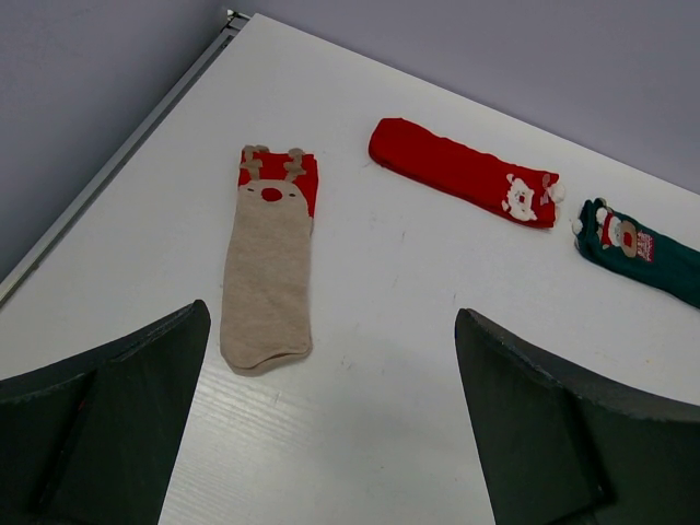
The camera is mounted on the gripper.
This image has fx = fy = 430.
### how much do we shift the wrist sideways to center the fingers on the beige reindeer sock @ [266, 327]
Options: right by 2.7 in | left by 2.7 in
left by 2.7 in

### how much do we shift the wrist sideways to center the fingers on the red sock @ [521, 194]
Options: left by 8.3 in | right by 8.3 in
right by 8.3 in

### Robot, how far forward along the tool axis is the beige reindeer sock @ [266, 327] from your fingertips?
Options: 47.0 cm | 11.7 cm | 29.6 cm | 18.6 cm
11.7 cm

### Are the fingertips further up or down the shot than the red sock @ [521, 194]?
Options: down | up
down

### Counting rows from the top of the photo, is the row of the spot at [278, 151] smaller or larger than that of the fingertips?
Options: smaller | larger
smaller

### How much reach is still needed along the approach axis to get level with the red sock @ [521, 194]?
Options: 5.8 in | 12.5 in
12.5 in

